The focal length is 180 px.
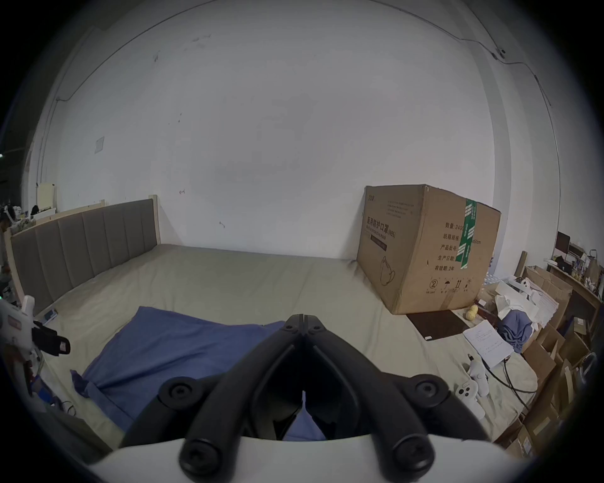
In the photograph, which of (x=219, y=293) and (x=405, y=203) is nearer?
(x=405, y=203)

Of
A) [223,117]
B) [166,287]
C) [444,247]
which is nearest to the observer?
[444,247]

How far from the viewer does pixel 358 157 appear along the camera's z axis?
101.1 cm

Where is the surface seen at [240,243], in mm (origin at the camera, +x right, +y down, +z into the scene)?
(-412, 13, 1167)

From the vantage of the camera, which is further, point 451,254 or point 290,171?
point 290,171

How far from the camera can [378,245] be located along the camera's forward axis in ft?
2.769

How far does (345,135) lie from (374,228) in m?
0.606

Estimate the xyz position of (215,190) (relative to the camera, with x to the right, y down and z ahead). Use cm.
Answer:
(-56.7, -34.1, 106.7)

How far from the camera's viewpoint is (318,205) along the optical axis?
3.615 feet

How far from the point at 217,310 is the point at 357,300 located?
21.46 inches

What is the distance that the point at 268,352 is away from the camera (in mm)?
70

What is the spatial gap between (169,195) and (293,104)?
107.5 cm

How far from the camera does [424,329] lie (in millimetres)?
501

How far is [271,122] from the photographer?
95.2 centimetres

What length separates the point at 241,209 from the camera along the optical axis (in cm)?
110.4

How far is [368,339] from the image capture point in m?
0.478

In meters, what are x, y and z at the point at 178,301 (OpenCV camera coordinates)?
(-0.463, 0.223, 0.546)

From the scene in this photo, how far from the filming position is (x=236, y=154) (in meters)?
1.008

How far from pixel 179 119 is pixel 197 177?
0.509 m

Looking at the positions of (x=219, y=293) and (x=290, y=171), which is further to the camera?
(x=290, y=171)

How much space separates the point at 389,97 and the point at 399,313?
4.346ft

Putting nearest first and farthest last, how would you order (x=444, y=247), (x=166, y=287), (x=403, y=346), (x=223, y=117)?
(x=403, y=346), (x=444, y=247), (x=166, y=287), (x=223, y=117)

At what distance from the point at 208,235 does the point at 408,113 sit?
1657mm
